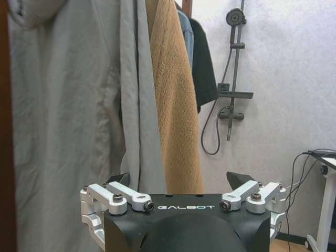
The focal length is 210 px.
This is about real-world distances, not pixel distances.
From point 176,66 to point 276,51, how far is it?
148.9 centimetres

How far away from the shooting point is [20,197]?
34.5 centimetres

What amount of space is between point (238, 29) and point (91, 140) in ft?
5.094

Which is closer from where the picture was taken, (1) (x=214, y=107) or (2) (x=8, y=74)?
(2) (x=8, y=74)

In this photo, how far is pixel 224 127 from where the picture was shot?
165.3 centimetres

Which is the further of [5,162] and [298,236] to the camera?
[298,236]

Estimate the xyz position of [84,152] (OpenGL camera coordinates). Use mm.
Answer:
(-138, -39, -336)

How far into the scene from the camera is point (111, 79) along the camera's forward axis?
313mm

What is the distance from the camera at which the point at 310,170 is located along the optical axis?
1503 millimetres

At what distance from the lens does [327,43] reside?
141.5 centimetres

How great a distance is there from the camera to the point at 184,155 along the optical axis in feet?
1.122

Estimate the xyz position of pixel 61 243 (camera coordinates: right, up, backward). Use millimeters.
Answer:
(-175, -186, -332)

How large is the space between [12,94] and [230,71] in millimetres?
1518

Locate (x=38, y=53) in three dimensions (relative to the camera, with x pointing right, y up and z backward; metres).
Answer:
(-0.222, 0.127, -0.347)

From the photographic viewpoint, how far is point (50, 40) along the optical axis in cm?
33.0

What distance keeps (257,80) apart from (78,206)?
1556mm

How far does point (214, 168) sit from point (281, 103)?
28.36 inches

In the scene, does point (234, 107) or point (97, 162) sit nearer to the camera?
point (97, 162)

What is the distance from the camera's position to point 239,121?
1625 millimetres

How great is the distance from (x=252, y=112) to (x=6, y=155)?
1571 millimetres

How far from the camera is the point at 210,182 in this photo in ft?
5.688
